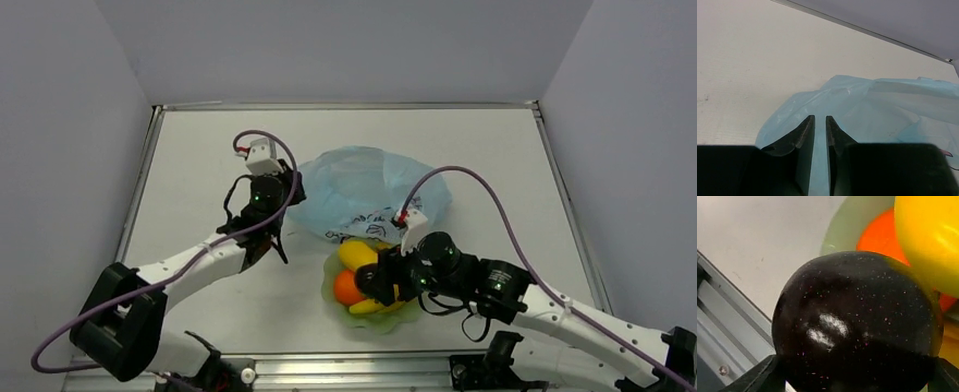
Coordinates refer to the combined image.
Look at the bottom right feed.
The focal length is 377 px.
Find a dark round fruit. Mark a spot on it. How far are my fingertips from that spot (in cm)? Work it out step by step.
Where the fingertips would meet: pixel (856, 364), depth ≈ 14.9 cm
Dark round fruit: pixel (855, 327), depth ≈ 12.0 cm
Forward = object depth - fingertip depth = 12.0 - 14.9 = -2.9 cm
Right of the fingertips ≈ 0.0 cm
Down from the fingertips ≈ -1.6 cm
Straight-line distance = sqrt(forward^2 + right^2 + down^2) = sqrt((-2.9)^2 + 0.0^2 + (-1.6)^2) = 3.3 cm
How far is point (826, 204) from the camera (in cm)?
33.3
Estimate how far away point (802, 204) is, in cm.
34.5
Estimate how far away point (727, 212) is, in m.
0.39
